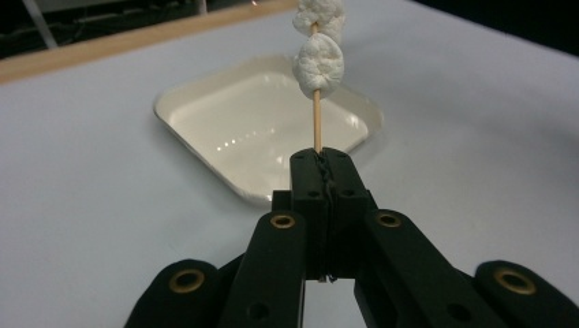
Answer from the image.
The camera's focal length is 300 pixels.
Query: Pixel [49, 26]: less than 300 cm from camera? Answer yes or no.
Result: yes
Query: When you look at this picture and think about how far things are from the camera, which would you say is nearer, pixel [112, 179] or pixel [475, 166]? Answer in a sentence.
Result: Of pixel [112, 179] and pixel [475, 166], the lower depth value goes to pixel [112, 179].
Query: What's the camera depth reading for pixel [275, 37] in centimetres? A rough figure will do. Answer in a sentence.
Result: From the lens, pixel [275, 37] is about 38 cm away.
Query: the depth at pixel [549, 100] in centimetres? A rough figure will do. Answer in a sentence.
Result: In camera coordinates, pixel [549, 100] has a depth of 32 cm.
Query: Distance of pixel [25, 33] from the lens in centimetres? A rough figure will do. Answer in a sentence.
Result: Judging by eye, pixel [25, 33] is 153 cm from the camera.
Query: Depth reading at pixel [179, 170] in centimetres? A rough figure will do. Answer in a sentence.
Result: Pixel [179, 170] appears at a camera distance of 22 cm.
